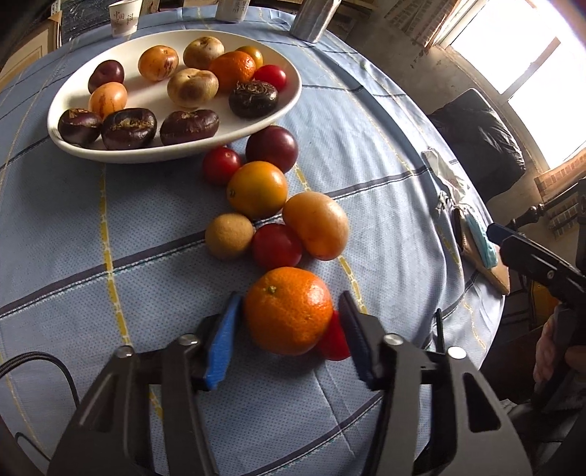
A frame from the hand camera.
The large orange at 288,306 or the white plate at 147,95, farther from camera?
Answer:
the white plate
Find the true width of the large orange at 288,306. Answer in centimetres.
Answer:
4.3 centimetres
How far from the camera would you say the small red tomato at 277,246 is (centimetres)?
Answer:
12.7 centimetres
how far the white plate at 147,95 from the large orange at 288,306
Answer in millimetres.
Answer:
224 millimetres
